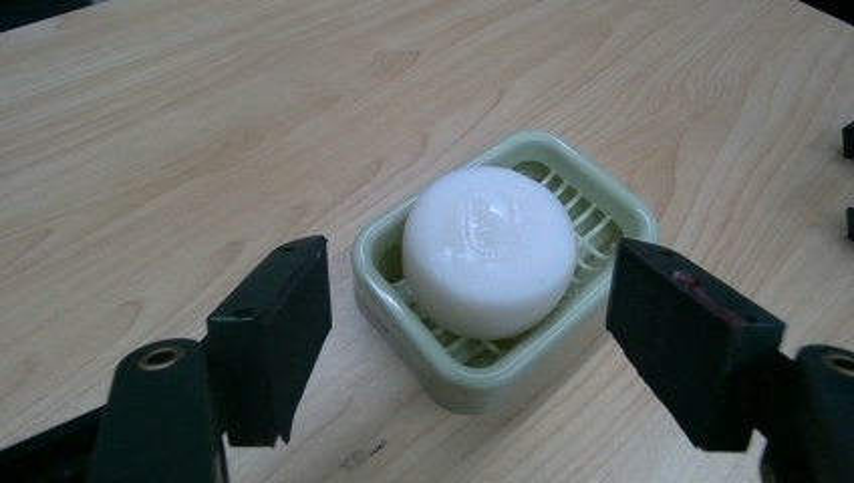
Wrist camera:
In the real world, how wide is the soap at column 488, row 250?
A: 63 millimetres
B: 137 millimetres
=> A: 63 millimetres
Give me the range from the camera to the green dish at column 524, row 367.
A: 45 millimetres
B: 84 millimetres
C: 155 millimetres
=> C: 155 millimetres
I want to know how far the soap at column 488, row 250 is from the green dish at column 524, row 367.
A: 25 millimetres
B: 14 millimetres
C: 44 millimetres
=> C: 44 millimetres
